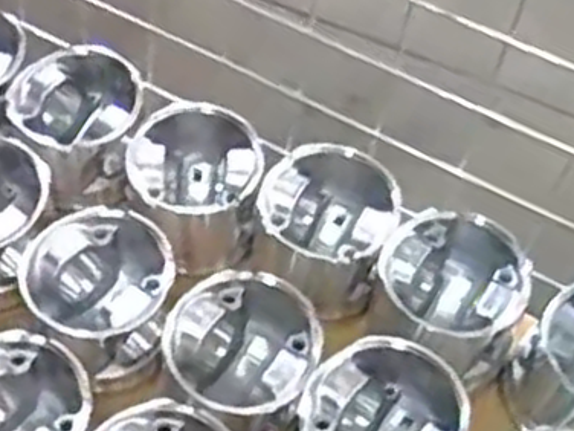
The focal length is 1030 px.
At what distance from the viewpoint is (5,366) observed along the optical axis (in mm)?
601

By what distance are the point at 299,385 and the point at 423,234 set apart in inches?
5.27

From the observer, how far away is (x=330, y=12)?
25.38 inches

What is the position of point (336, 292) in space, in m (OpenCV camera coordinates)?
(0.033, 0.051, 0.697)

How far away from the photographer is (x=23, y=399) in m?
0.62

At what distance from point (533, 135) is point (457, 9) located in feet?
0.31

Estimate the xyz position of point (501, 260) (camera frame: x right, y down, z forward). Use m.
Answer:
(0.138, 0.029, 0.675)

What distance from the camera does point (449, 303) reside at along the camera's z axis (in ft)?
2.29

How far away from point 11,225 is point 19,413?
126 mm

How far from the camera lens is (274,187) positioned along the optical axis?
0.70 m

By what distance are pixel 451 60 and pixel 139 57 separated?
9.73 inches

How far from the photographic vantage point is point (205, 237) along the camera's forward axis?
707 millimetres

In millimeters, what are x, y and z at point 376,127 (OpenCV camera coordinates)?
(59, -59, 688)

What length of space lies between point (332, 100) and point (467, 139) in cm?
9.6

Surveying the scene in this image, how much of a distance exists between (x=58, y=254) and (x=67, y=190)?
0.08 meters

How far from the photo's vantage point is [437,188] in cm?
69.9

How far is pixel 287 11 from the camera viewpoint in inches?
26.10

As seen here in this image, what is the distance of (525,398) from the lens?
2.227ft
